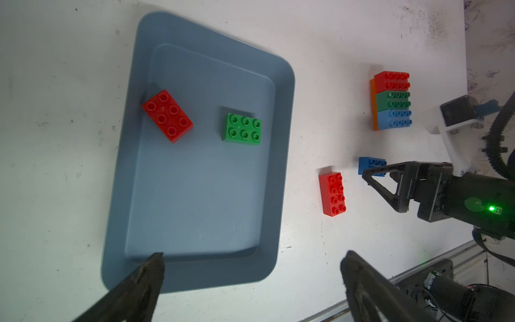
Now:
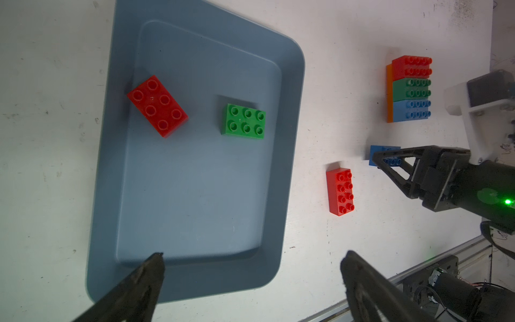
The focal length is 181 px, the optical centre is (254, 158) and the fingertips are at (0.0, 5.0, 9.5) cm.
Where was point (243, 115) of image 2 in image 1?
[242, 123]
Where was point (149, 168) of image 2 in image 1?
[158, 170]
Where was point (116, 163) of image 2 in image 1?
[129, 166]
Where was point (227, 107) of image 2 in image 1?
[227, 116]
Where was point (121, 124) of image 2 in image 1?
[135, 130]
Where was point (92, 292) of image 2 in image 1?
[106, 282]
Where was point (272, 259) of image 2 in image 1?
[270, 258]
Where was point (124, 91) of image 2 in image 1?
[139, 102]
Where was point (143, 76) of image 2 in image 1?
[154, 89]
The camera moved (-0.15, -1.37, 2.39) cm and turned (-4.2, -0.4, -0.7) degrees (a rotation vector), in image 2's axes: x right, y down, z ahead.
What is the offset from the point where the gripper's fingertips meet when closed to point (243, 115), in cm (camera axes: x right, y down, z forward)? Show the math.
In image 1: (242, 123)
Lens distortion: small
With the camera's turn undone = (242, 123) rotated by (4.2, 0.4, 0.7) degrees = (244, 109)
Disparity in y = 109 - 115 = -6 px, too small to triangulate
Depth ~ 20.8 cm
Right of the camera ~ -1.3 cm
Down from the camera ~ -4.6 cm
From the fingertips = (right, down, depth) - fingertips = (-1.3, -4.6, 20.8) - (0.0, 5.0, 9.5) = (-1.3, -9.6, 11.3) cm
Between the fingers? no
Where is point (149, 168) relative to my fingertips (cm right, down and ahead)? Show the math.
In image 1: (158, 170)
Lens distortion: small
With the camera's turn undone = (158, 170) rotated by (4.2, 0.4, 0.7) degrees = (160, 156)
Disparity in y = 156 - 168 = -12 px
Pixels from centre = 156 - 158 = -2 px
Depth = (focal length * move down - pixels from centre * move ahead) / disparity = (181 * (-1.37) - (-2) * 2.39) / (-12) = (-247.97 - (-4.78)) / (-12) = -243.19 / (-12) = 20.3 cm
Right of the camera = (x - centre x) * depth / focal length = (149 - 254) * 20.3 / 181 = -11.8 cm
Down from the camera = (y - centre y) * depth / focal length = (168 - 158) * 20.3 / 181 = 1.1 cm
From the fingertips = (right, down, depth) - fingertips = (-11.8, 1.1, 20.3) - (0.0, 5.0, 9.5) = (-11.8, -3.9, 10.8) cm
Between the fingers? no
